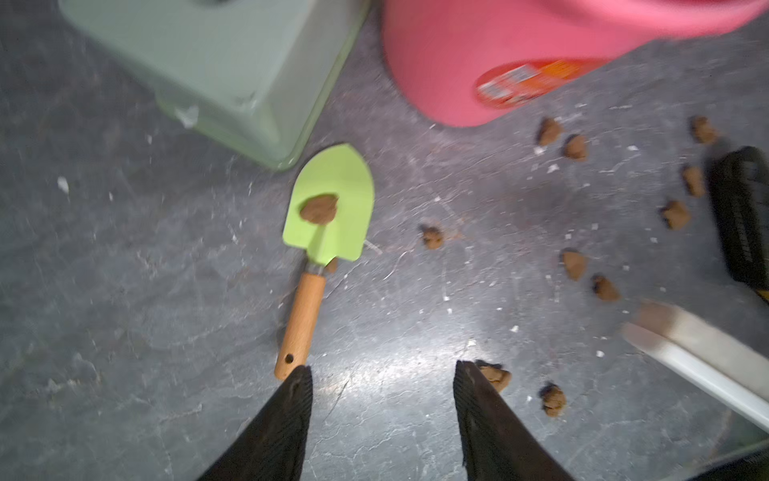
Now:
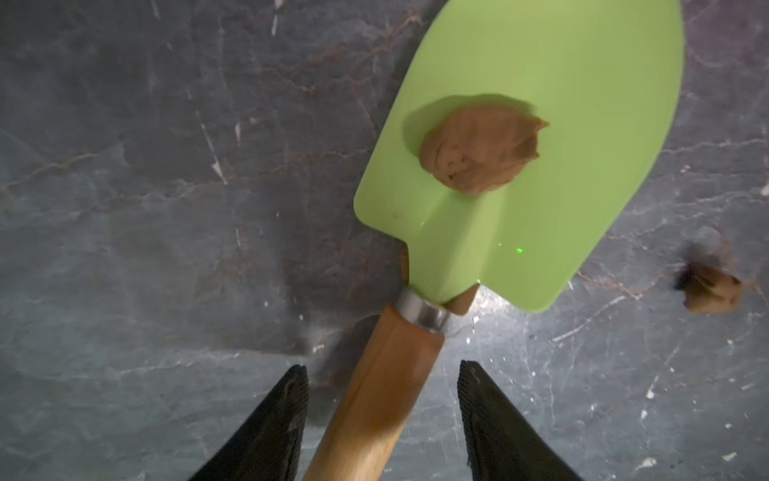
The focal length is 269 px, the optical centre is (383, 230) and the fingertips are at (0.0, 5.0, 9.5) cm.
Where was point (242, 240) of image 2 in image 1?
[244, 263]
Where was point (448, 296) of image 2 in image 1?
[325, 262]
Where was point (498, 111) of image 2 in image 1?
[323, 197]
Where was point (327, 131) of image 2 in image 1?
[271, 217]
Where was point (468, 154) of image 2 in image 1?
[316, 211]
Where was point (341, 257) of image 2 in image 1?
[283, 260]
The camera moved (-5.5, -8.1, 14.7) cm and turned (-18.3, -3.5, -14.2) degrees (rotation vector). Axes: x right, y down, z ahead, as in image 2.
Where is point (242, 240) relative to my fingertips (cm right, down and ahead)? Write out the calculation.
Same point in image 1: (244, 263)
Lens distortion: small
Corrected for the turn = (244, 263) rotated by (18.3, 3.5, 14.2) degrees = (267, 144)
Disparity in y = 144 − 240 = -96 px
Pixels from centre = 144 − 230 = -86 px
Depth = (focal length × move down − pixels from centre × move ahead) / disparity = (269 × (-8.1) − (-86) × 14.7) / (-96) = (-2178.9 − (-1264.2)) / (-96) = -914.7 / (-96) = 9.5 cm
Right of the camera = (x − centre x) × depth / focal length = (242 − 383) × 9.5 / 269 = -5.0 cm
Down from the camera = (y − centre y) × depth / focal length = (240 − 230) × 9.5 / 269 = 0.4 cm
From the fingertips = (right, down, depth) − fingertips = (-5.0, 0.4, 9.5) − (0.0, 5.0, 9.5) = (-5.0, -4.6, 0.0) cm
Between the fingers? no
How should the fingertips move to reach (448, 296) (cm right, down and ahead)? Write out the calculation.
Same point in image 1: (325, 262)
Lens distortion: small
Corrected for the turn = (325, 262) rotated by (18.3, 3.5, 14.2) degrees = (346, 163)
Disparity in y = 163 − 296 = -133 px
Pixels from centre = 163 − 230 = -67 px
Depth = (focal length × move down − pixels from centre × move ahead) / disparity = (269 × (-8.1) − (-67) × 14.7) / (-133) = (-2178.9 − (-984.9)) / (-133) = -1194 / (-133) = 9.0 cm
Right of the camera = (x − centre x) × depth / focal length = (448 − 383) × 9.0 / 269 = 2.2 cm
Down from the camera = (y − centre y) × depth / focal length = (296 − 230) × 9.0 / 269 = 2.2 cm
From the fingertips = (right, down, depth) − fingertips = (2.2, 2.2, 9.0) − (0.0, 5.0, 9.5) = (2.2, -2.8, -0.5) cm
Between the fingers? no
